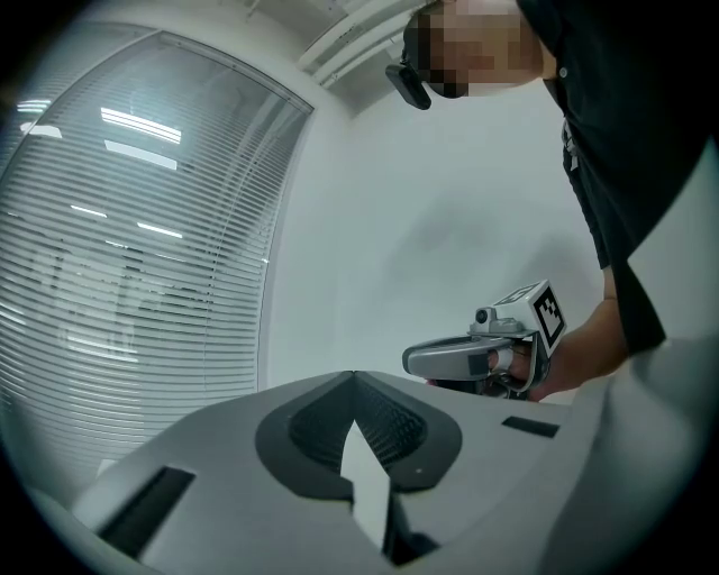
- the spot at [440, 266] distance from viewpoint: 42.1 centimetres
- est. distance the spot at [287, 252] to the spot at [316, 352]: 37.5 centimetres
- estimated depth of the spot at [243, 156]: 47.1 centimetres
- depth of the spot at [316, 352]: 54.6 centimetres
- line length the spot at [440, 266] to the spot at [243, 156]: 78.9 centimetres
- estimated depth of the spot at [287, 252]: 59.3 centimetres
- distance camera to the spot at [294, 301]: 59.1 centimetres
